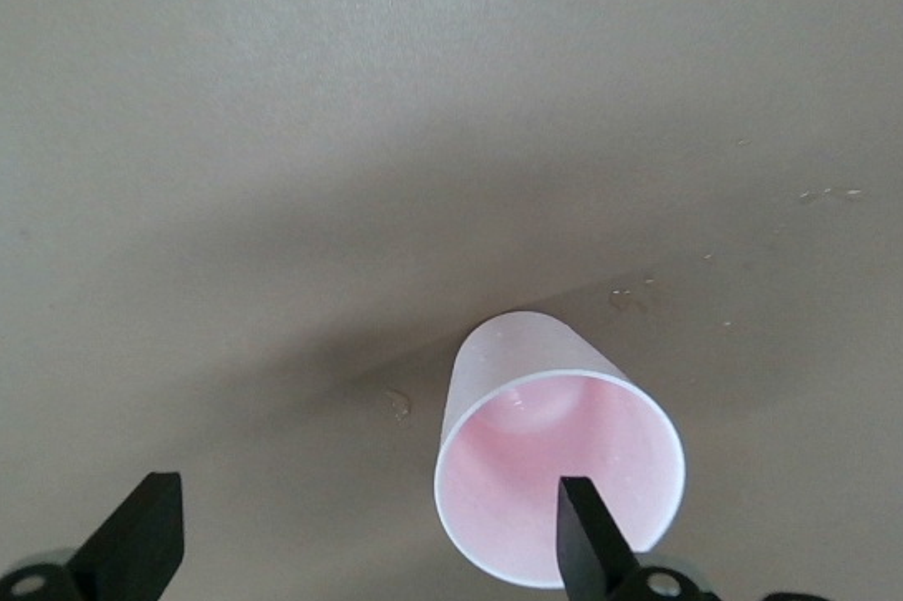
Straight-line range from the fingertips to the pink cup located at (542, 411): 5.0 inches.
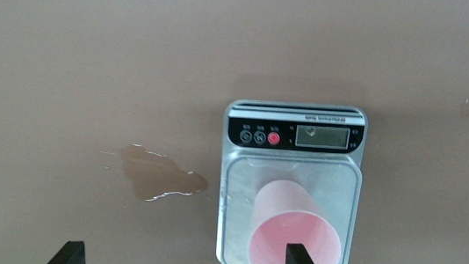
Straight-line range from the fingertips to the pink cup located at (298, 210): 6.1 inches.
